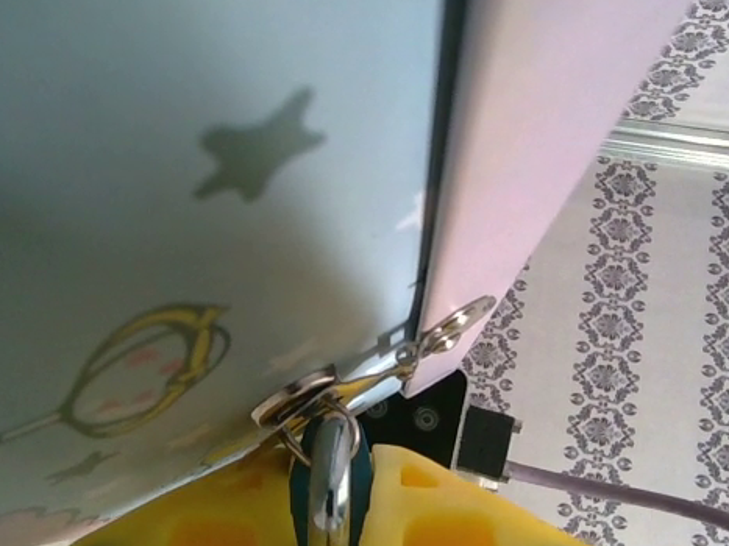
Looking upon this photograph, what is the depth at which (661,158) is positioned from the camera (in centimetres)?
76.9

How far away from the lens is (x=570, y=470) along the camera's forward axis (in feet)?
2.246

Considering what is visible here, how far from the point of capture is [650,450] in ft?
2.249

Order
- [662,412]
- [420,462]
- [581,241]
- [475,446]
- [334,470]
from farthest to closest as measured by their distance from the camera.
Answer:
[581,241], [662,412], [475,446], [420,462], [334,470]

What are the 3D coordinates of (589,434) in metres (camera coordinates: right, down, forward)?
(0.246, 0.178, 0.694)

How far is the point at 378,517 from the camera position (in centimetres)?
7.2

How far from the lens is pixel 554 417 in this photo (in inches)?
27.60

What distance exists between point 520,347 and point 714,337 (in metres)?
0.213

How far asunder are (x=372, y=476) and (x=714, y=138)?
0.805 metres

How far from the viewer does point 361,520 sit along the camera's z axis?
75mm

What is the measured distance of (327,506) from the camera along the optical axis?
0.214 feet

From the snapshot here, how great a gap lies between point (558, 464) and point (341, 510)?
68.2 cm

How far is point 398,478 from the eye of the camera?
0.083 meters

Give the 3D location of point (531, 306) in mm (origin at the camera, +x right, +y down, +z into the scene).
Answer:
(195, 39, 738)

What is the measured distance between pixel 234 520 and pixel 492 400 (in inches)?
26.40

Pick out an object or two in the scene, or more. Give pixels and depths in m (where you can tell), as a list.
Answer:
- metal hasp (373, 375)
- padlock (330, 499): 0.065 m
- purple cable (662, 507)

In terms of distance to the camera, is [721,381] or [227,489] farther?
[721,381]

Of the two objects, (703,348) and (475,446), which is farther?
(703,348)
